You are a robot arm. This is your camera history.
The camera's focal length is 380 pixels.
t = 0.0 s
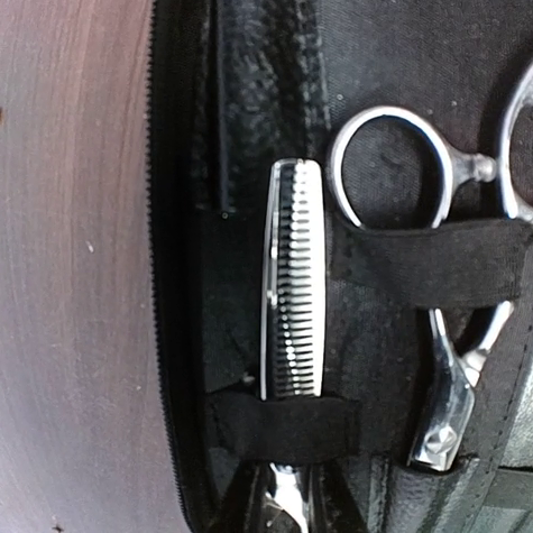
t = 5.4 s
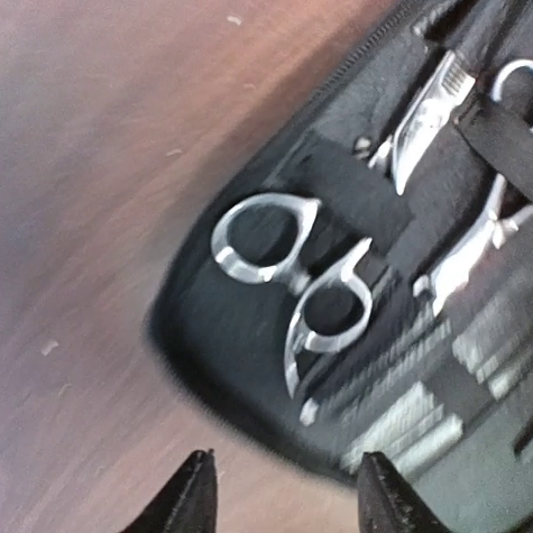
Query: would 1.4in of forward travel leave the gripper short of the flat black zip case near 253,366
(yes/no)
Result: yes
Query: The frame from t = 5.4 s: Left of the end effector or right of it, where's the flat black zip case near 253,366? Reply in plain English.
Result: Left.
